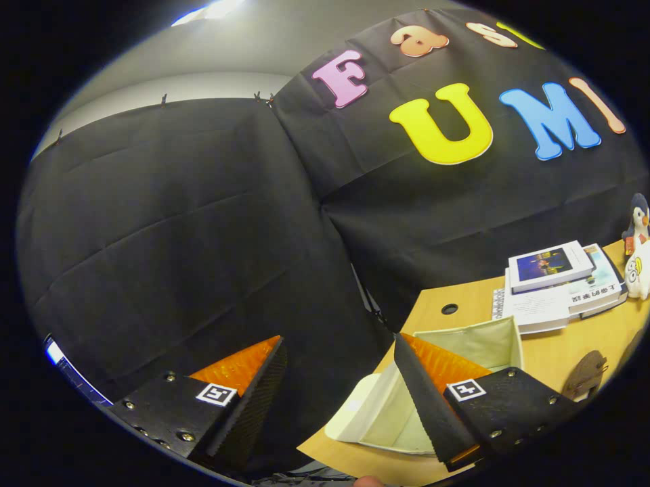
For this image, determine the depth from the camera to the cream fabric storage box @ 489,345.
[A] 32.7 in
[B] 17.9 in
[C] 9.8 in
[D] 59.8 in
C
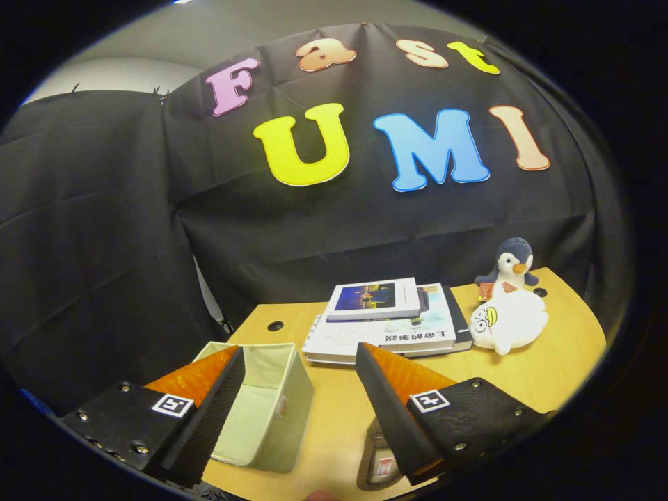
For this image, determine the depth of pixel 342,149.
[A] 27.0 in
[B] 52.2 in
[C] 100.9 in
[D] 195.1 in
A
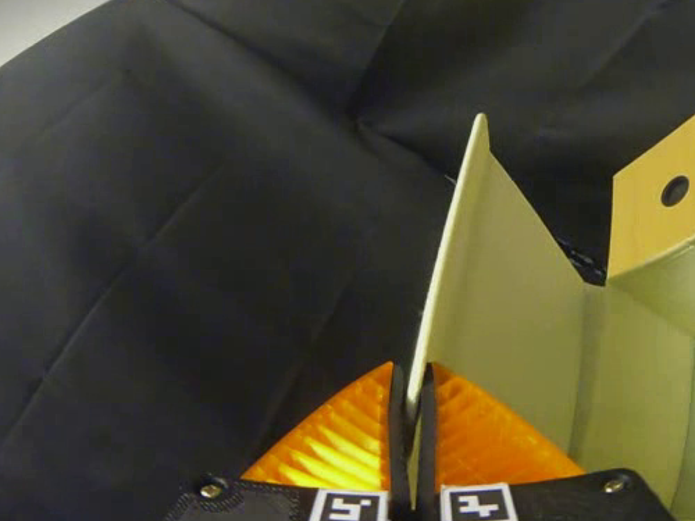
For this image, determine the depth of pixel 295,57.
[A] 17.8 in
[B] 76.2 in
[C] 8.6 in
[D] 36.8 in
D
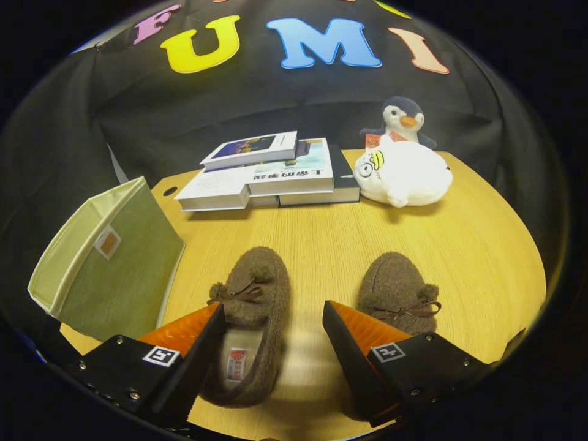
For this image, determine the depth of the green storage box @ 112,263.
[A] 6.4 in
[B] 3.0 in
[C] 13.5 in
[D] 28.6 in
A
